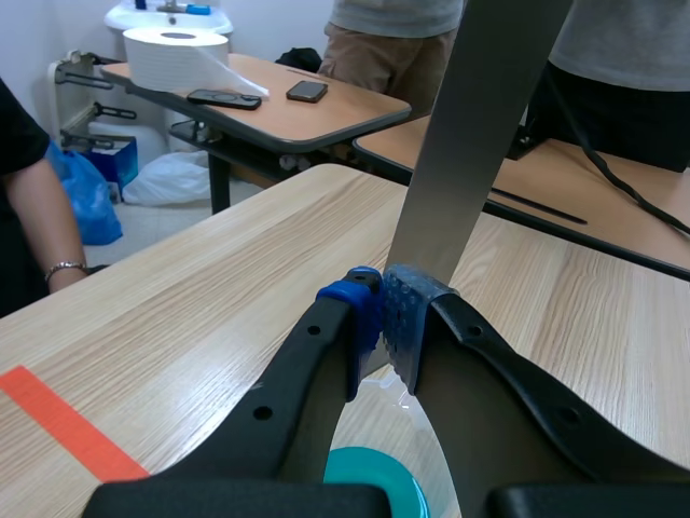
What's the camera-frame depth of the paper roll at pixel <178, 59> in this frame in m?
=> 0.920 m
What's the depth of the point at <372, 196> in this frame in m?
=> 0.630 m
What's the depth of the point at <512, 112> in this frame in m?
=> 0.127 m
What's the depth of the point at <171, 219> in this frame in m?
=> 1.914 m
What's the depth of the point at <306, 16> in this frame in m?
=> 2.091 m
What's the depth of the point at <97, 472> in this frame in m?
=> 0.267 m
